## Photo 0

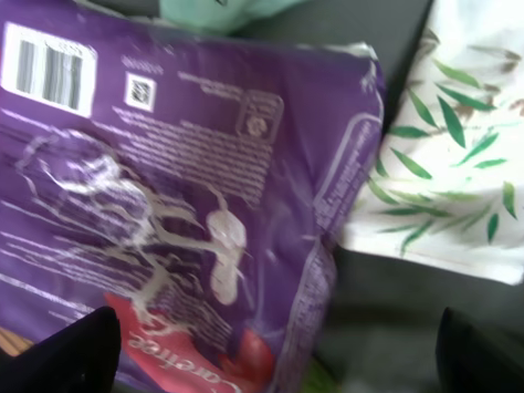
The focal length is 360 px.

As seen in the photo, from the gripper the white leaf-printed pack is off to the right.
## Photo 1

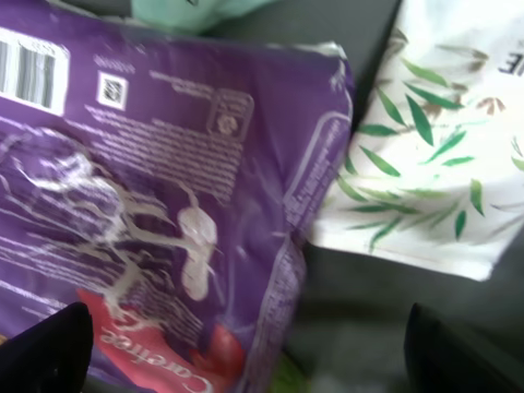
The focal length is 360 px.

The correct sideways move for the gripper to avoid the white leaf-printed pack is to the left.
